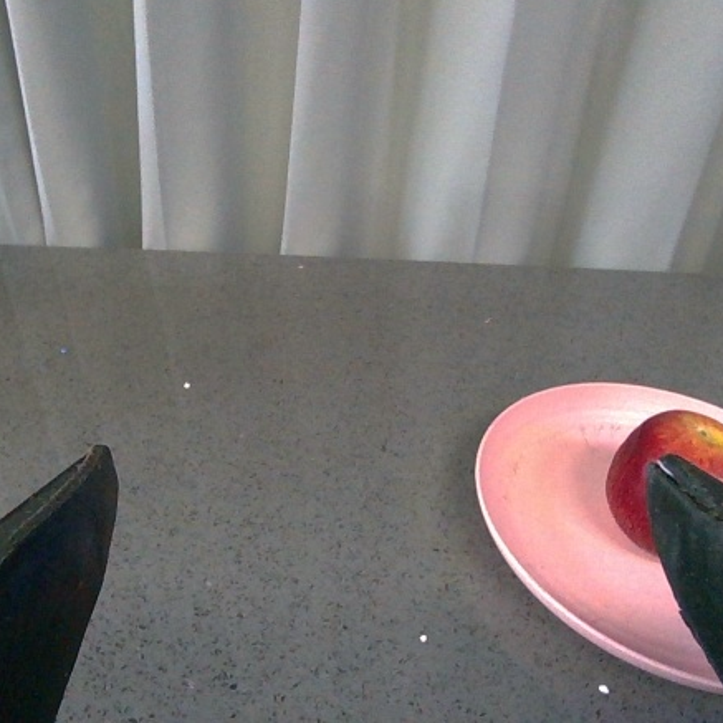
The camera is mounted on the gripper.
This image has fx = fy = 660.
Q: I want to know how far the plate at (545, 454) is from the camera. I need it in cm.
A: around 45.3 cm
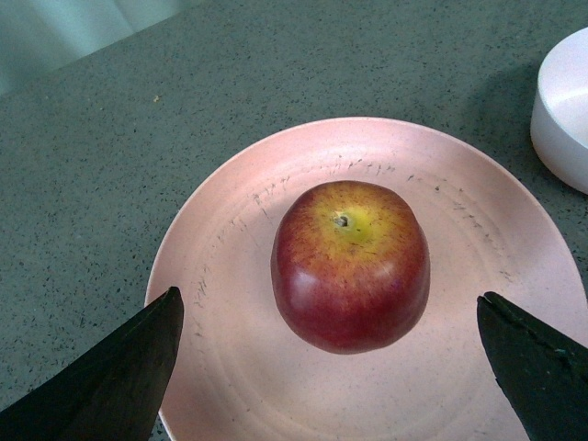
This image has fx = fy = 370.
Q: I want to know how far the plate at (248, 380) is from the camera. I need it in cm.
A: around 19.9 cm
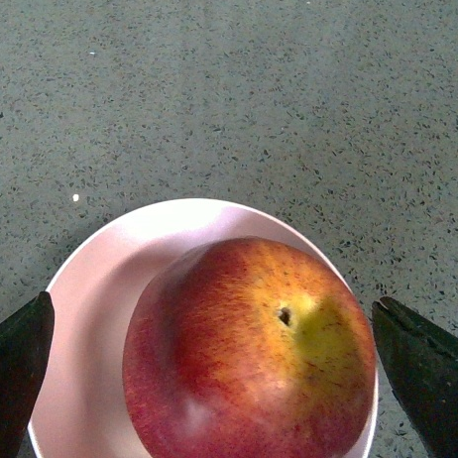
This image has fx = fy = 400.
Q: I want to know how far the plate at (79, 420) is from the camera. I need it in cm.
A: around 14.4 cm
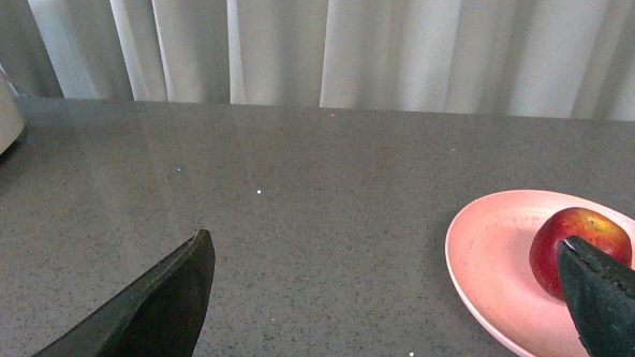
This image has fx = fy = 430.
Q: I want to know how far the apple at (582, 222) is from the camera. I need it in cm.
A: around 36.6 cm
